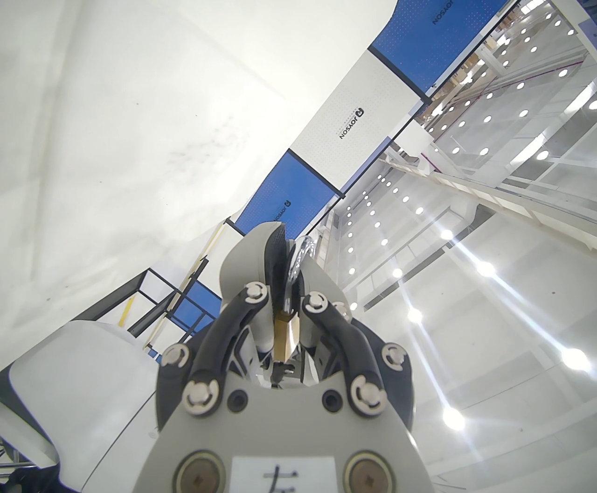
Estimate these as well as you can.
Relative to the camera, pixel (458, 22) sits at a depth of 2.034 m.
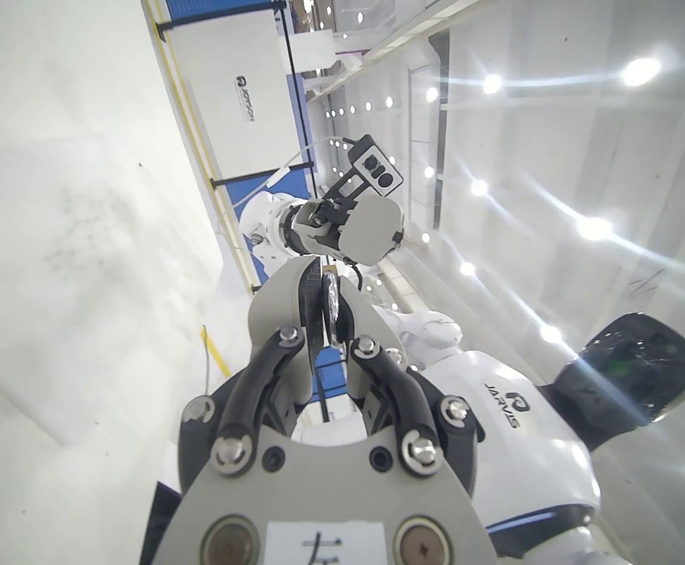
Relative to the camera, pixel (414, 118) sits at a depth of 8.929 m.
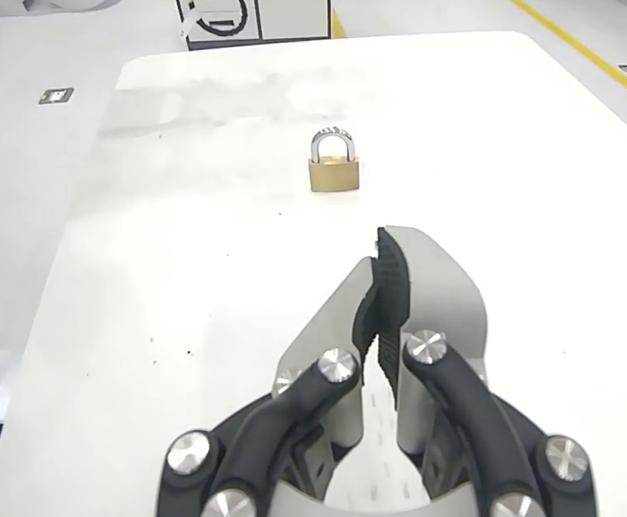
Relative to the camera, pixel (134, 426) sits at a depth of 0.249 m.
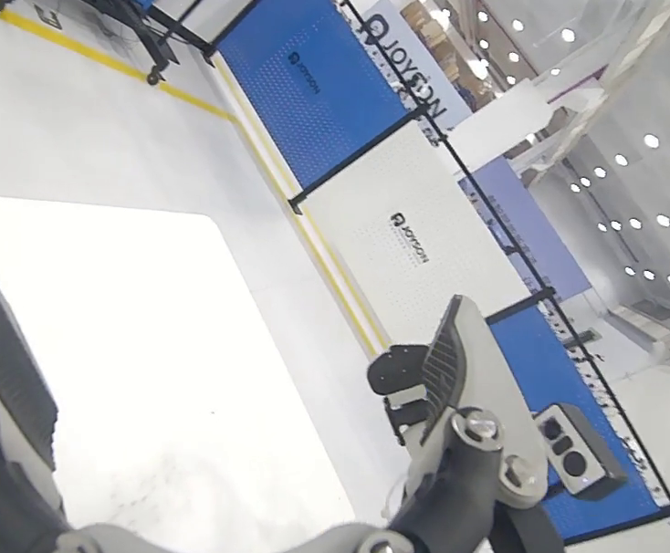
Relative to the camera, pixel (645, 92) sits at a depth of 5.367 m.
